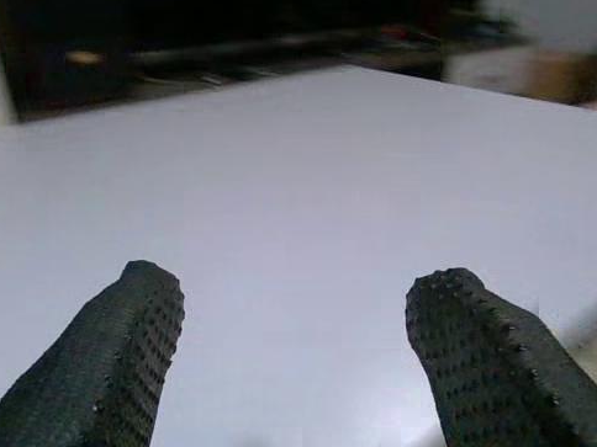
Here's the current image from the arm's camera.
Would you say the point at 519,390 lies more than 0.047 meters from where the camera is? Answer: Yes.
Compare the depth of the point at 238,107 and the point at 532,379. Which is farther? Answer: point at 238,107
In this picture, how far from the camera is the point at 449,273, in m? Answer: 0.094
How big is the depth gap between the point at 328,94 and the point at 296,400, in m? Answer: 0.644
What distance is the point at 52,356 from the camera at, in m? Answer: 0.064
